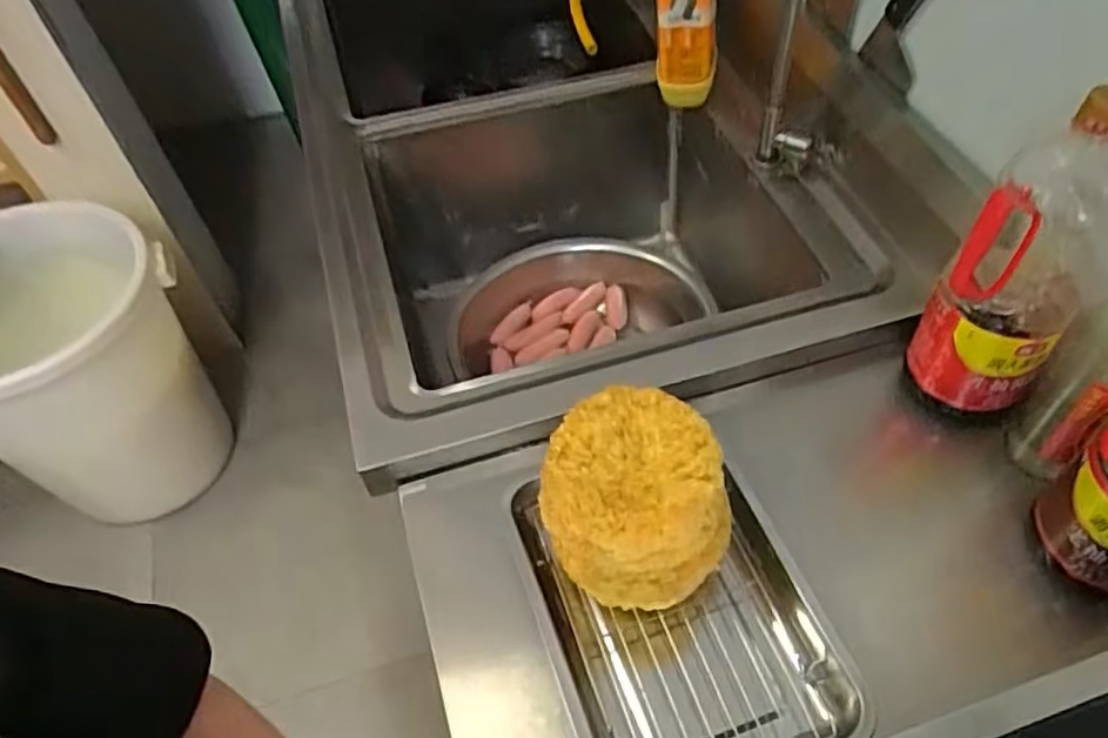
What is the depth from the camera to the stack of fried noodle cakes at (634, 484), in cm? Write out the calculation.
Edges: (634, 386), (634, 611)
Real size across the view ≈ 17.6 cm
Size in the image = 611 − 386 = 225 px
Focal length ≈ 760 px
Depth = focal length × real size ÷ size in the image = 760 × 17.6 ÷ 225 = 59.4 cm
